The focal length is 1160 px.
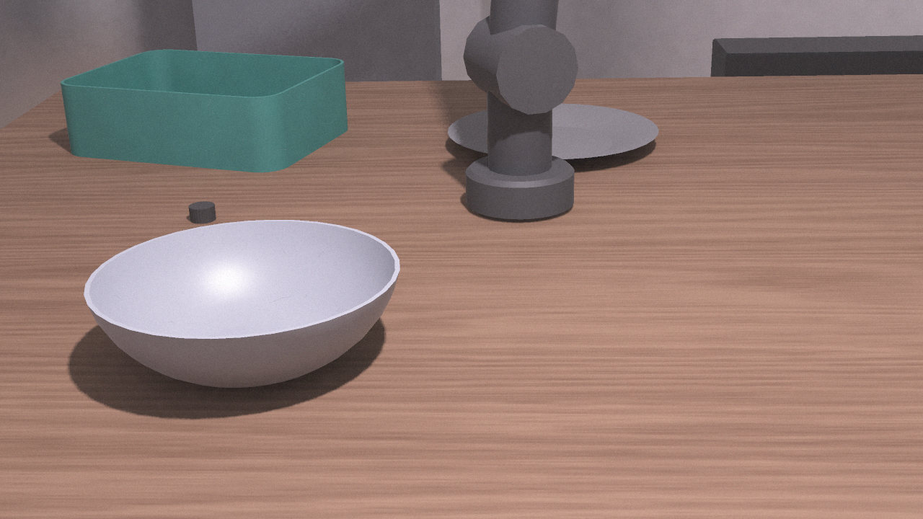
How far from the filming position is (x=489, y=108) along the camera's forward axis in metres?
0.95

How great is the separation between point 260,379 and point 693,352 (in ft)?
0.88

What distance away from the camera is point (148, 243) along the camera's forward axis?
0.77m

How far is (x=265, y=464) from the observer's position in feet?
2.02

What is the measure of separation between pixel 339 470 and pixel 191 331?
0.20m

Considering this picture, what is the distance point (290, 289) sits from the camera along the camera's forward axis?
790 millimetres

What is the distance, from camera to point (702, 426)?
25.23 inches

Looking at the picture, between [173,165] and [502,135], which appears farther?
[173,165]

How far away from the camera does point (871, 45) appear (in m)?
2.38

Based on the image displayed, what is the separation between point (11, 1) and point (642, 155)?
3210 millimetres

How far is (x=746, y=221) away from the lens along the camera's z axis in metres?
0.94

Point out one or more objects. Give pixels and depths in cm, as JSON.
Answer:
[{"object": "bin", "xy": [205, 117], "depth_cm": 109.7}]

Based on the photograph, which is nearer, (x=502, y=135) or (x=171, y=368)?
(x=171, y=368)

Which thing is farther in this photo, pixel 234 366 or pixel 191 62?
pixel 191 62

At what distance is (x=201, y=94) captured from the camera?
108.9cm

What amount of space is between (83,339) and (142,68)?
0.59 metres

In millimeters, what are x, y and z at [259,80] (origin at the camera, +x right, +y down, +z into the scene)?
(-220, -195, 1267)

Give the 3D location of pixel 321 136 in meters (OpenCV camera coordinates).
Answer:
(-0.142, -0.124, 1.174)
